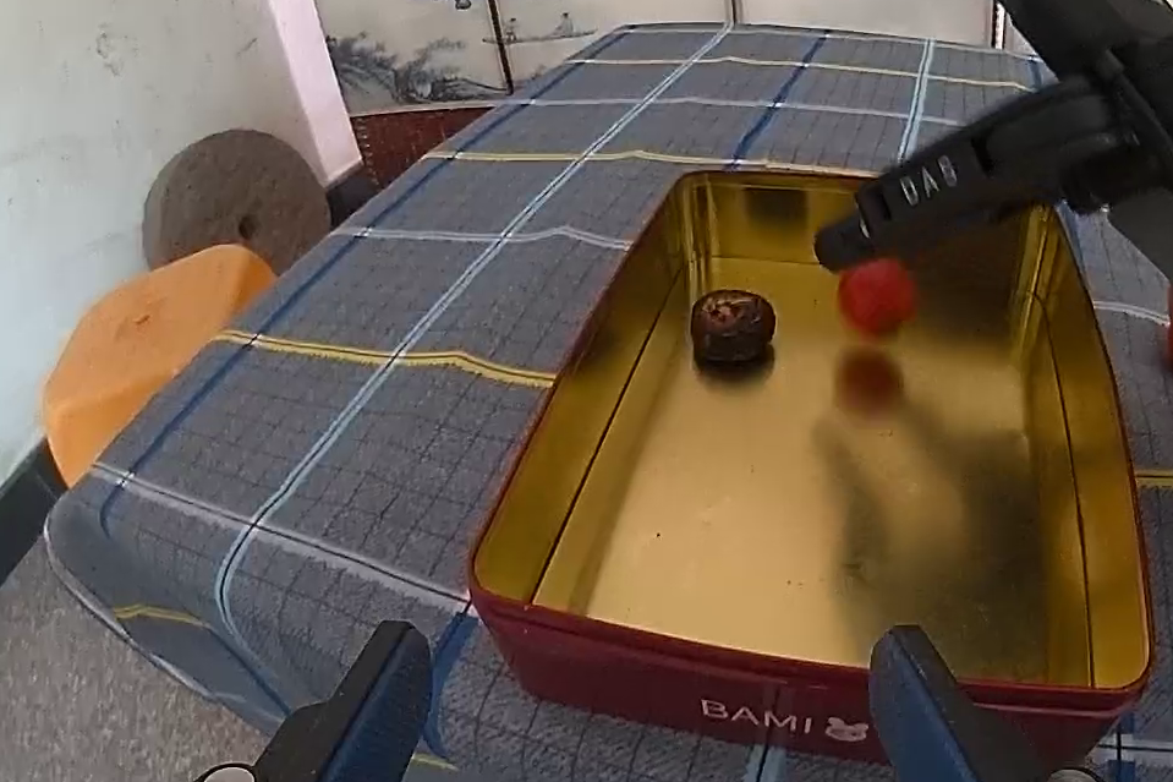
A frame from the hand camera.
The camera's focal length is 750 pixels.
Which has fewer pixel columns between it and the image's right edge: the red fruit at pixel (877, 294) or the round stone disc? Answer: the red fruit
If a grasp were aimed at the exact centre of this view, on which side of the round stone disc would the gripper close, right or left? Answer: right
If a grayscale depth render shows close things white and distant things black, which would be blacker, the round stone disc or the red fruit at pixel (877, 294)? Answer: the round stone disc
